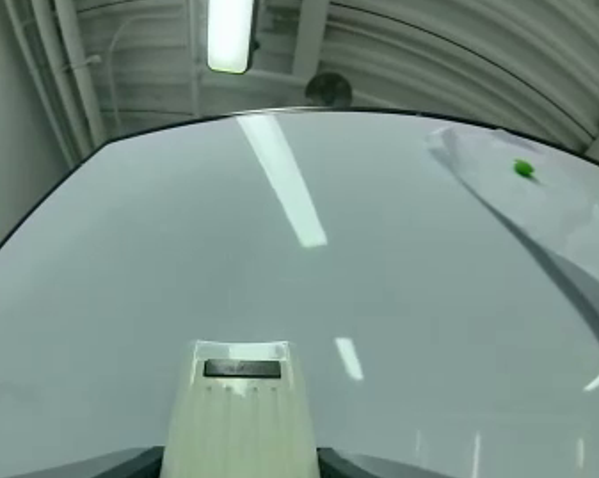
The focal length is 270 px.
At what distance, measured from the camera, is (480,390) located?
12.7 cm

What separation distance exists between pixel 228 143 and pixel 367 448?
1.317 ft

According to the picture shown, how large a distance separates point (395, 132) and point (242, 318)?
1.103ft

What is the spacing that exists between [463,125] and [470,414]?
42.6 centimetres

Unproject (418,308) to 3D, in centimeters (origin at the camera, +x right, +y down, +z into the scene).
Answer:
(7.8, 4.1, 16.9)

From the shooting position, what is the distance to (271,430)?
76 mm

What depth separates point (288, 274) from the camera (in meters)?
0.194

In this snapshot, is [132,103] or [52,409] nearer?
[52,409]

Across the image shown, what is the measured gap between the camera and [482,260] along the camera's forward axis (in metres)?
0.200

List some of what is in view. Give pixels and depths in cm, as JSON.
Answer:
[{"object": "board", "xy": [383, 286], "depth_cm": 18.3}]

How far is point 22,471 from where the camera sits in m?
0.073

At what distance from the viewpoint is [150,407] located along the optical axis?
0.394ft

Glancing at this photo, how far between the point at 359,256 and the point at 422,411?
0.374 ft

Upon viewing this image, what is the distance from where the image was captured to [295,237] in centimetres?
22.5

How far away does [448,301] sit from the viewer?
6.79 inches

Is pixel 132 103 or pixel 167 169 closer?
pixel 167 169

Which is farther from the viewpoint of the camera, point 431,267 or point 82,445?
point 431,267

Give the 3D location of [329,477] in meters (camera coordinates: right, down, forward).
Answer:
(0.014, 0.075, 0.066)
